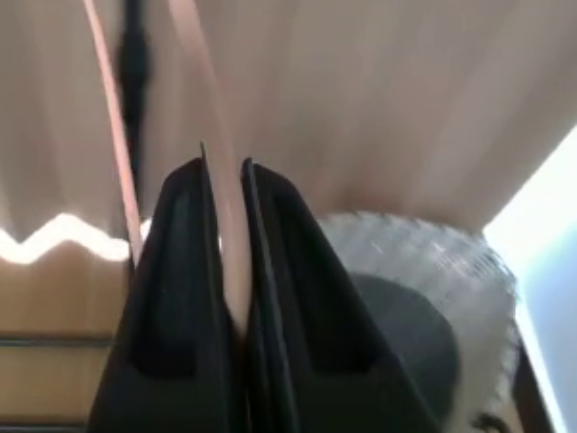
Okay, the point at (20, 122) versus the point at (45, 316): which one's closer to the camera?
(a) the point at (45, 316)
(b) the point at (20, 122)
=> (b) the point at (20, 122)
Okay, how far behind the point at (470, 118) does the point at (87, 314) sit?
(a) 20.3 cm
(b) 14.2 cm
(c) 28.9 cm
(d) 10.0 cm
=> (b) 14.2 cm
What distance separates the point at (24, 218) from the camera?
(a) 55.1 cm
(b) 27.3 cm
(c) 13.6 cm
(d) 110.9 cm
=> (d) 110.9 cm
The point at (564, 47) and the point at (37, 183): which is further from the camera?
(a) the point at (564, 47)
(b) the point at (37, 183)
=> (b) the point at (37, 183)
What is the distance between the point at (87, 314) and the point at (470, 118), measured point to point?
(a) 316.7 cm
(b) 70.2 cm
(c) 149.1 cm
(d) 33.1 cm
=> (b) 70.2 cm
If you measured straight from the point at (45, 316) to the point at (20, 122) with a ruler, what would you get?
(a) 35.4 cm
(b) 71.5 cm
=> (a) 35.4 cm
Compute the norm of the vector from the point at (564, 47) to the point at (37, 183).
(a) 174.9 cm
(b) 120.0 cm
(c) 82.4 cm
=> (c) 82.4 cm
